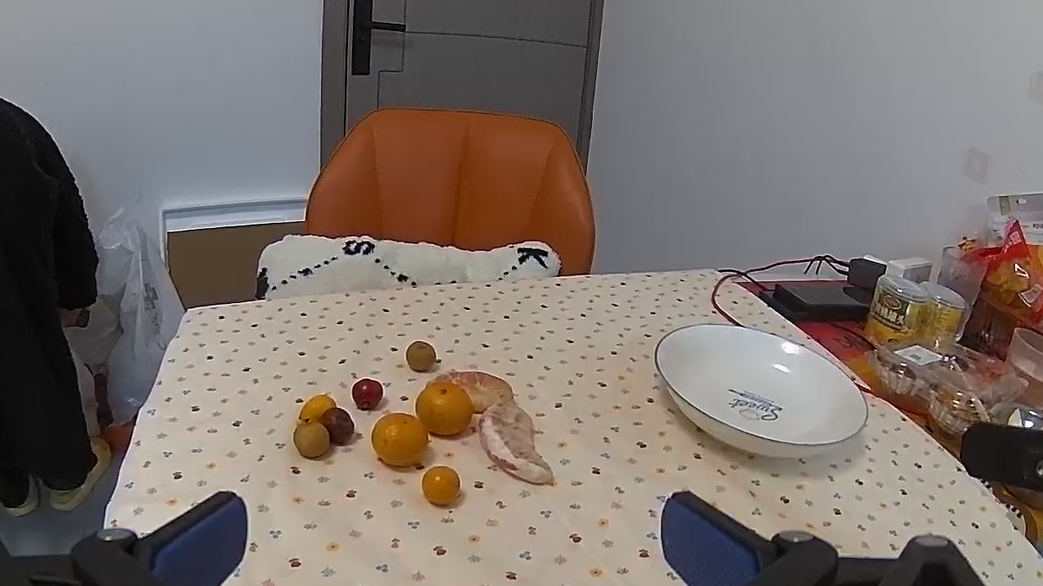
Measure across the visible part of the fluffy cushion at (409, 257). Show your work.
Real size ≈ 45.7 cm
Edge pixels: (259, 268), (549, 247)
Size in pixels = √((549 − 259)² + (268 − 247)²) = 291 px
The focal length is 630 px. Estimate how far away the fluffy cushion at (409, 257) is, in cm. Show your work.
Depth = focal length × real size ÷ size in pixels = 630 × 45.7 ÷ 291 = 98.9 cm
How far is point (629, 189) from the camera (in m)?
1.82
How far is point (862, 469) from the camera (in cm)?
45.5
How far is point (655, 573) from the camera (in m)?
0.36
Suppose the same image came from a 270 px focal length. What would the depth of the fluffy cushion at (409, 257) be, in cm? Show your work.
Depth = focal length × real size ÷ size in pixels = 270 × 45.7 ÷ 291 = 42.4 cm
